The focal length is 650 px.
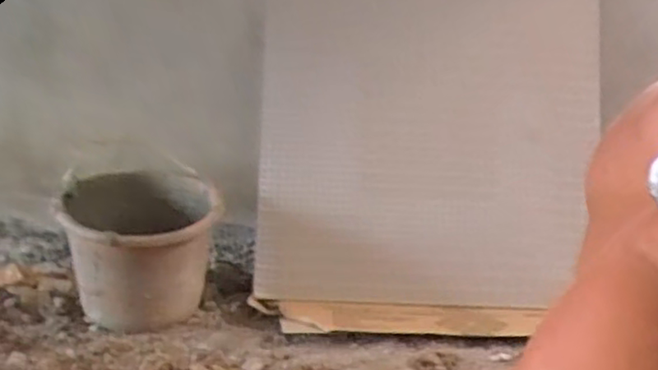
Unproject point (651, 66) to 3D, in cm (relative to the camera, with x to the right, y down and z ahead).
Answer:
(67.3, -24.8, 136.4)

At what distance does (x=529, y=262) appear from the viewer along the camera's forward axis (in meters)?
1.125

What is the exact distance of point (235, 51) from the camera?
1344 mm

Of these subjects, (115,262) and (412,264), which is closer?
(115,262)

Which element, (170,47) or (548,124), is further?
(170,47)

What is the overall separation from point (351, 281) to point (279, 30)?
0.534 m

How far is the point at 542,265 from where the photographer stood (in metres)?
1.124

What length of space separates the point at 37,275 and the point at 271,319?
1.446ft

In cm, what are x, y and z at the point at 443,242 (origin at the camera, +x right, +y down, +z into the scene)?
(19.7, 9.8, 112.3)

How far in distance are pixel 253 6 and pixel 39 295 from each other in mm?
644

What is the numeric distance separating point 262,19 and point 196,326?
0.601 metres

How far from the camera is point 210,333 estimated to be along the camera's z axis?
1.032 m

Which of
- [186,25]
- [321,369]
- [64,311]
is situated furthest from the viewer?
[186,25]

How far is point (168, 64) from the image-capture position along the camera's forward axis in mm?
1336

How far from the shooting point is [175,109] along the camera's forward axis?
1415mm

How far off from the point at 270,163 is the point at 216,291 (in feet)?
0.809

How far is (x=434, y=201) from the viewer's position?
3.719 feet

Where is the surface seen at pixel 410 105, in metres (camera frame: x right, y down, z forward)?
(0.144, -0.139, 1.149)

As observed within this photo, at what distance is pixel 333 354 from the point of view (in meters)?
0.954

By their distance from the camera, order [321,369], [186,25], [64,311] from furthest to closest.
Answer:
1. [186,25]
2. [64,311]
3. [321,369]

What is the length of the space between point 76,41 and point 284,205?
1.674 feet

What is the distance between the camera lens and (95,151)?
1255 mm

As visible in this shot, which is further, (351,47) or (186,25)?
(351,47)
